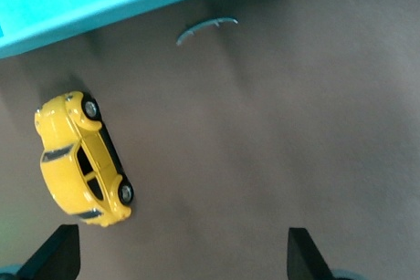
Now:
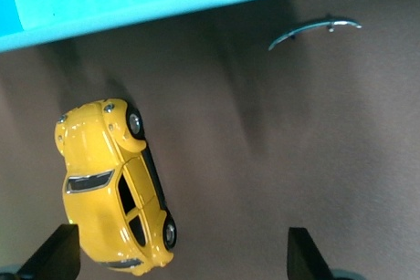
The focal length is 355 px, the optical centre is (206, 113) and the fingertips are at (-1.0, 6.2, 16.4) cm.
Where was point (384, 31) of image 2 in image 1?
[255, 24]
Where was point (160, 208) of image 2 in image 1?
[117, 173]
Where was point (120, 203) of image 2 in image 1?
[78, 167]
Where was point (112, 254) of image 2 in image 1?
[79, 207]
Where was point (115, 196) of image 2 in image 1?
[74, 162]
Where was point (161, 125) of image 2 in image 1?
[112, 109]
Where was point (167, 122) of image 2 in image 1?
[116, 106]
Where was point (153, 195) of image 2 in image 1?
[110, 163]
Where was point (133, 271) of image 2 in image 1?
[101, 223]
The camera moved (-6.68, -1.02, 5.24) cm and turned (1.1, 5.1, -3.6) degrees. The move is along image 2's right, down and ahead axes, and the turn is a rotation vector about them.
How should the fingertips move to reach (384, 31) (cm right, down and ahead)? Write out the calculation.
In image 1: (255, 24)
Lens distortion: small
Without the rotation = (255, 24) rotated by (-1.1, -5.1, 3.6) degrees = (228, 34)
Disparity in x = 228 - 384 = -156 px
Pixels from centre = 228 - 206 = 22 px
Depth = (focal length * move right - pixels from centre * move ahead) / disparity = (355 * (-6.68) - 22 * 5.24) / (-156) = (-2371.4 - 115.28) / (-156) = -2486.68 / (-156) = 15.9 cm
Right of the camera = (x - centre x) * depth / focal length = (384 - 206) * 15.9 / 355 = 8.0 cm
Down from the camera = (y - centre y) * depth / focal length = (31 - 113) * 15.9 / 355 = -3.7 cm
From the fingertips = (right, down, depth) - fingertips = (8.0, -3.7, 15.9) - (-1.0, 6.2, 16.4) = (9.0, -9.9, -0.5) cm
Between the fingers? no
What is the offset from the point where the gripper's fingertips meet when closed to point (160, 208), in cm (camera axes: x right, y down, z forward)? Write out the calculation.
In image 1: (117, 173)
Lens distortion: small
Without the rotation = (117, 173) rotated by (-1.1, -5.1, 3.6) degrees = (78, 175)
Disparity in x = 78 - 160 = -82 px
Pixels from centre = 78 - 206 = -128 px
Depth = (focal length * move right - pixels from centre * move ahead) / disparity = (355 * (-6.68) - (-128) * 5.24) / (-82) = (-2371.4 - (-670.72)) / (-82) = -1700.68 / (-82) = 20.7 cm
Right of the camera = (x - centre x) * depth / focal length = (160 - 206) * 20.7 / 355 = -2.7 cm
Down from the camera = (y - centre y) * depth / focal length = (208 - 113) * 20.7 / 355 = 5.5 cm
From the fingertips = (right, down, depth) - fingertips = (-2.7, 5.5, 20.7) - (-1.0, 6.2, 16.4) = (-1.7, -0.7, 4.3) cm
Between the fingers? no
